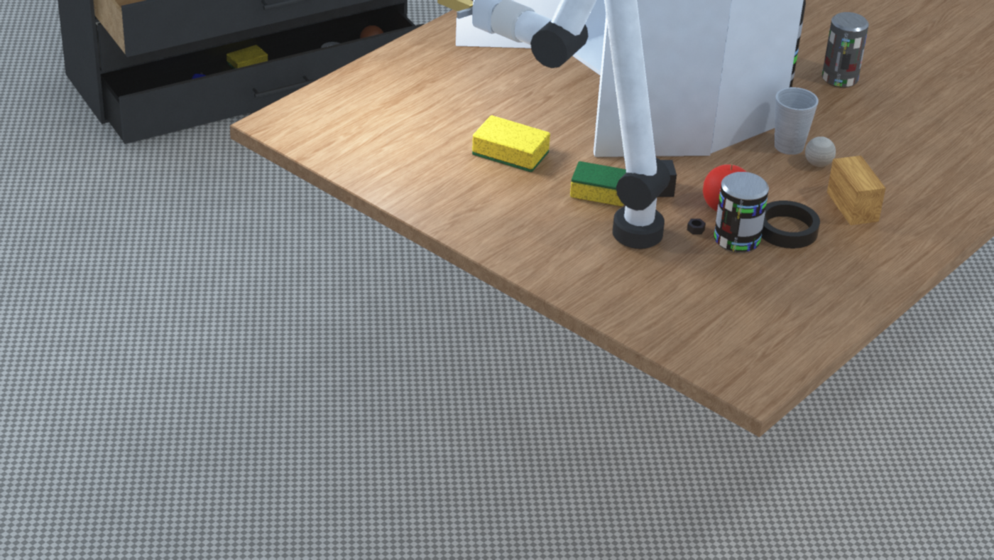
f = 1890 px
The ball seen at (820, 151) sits 10.4 feet from the camera.
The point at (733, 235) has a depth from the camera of 9.7 feet.
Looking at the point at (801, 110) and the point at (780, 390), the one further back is the point at (801, 110).
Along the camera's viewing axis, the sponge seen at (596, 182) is 10.0 feet out.
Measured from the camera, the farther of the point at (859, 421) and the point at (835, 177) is the point at (859, 421).
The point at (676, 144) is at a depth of 10.4 feet.
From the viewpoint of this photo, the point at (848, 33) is 10.9 feet away.
